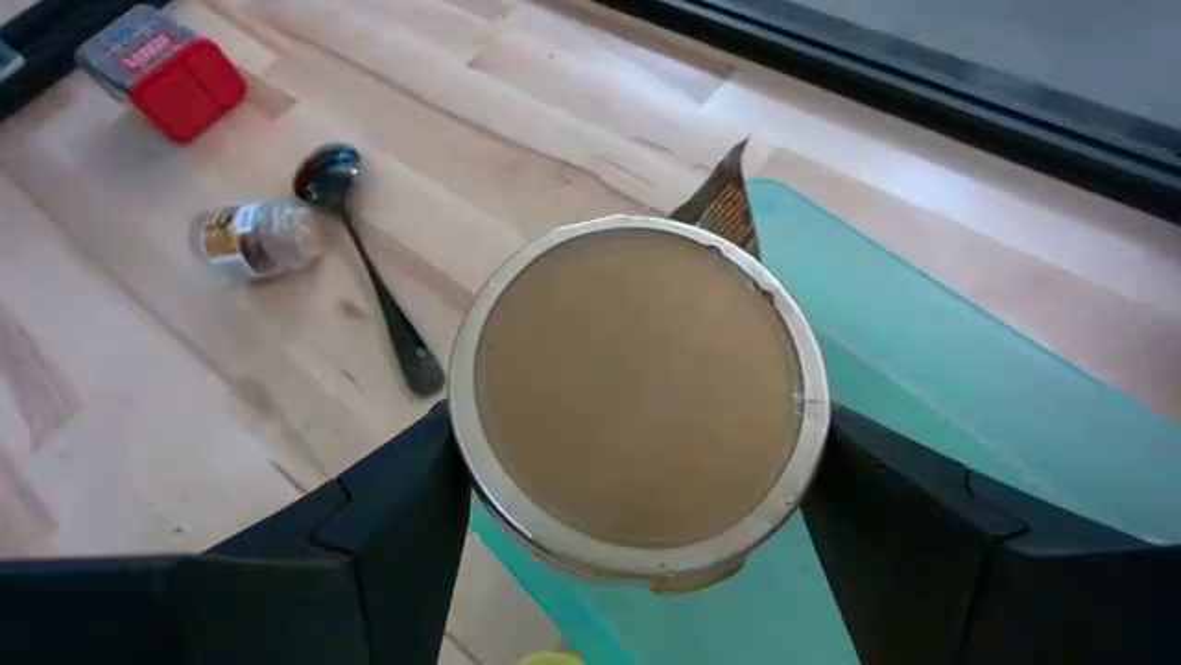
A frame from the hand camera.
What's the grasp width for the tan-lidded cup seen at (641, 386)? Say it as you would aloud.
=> Six centimetres
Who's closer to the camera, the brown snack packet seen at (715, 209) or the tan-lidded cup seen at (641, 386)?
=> The tan-lidded cup
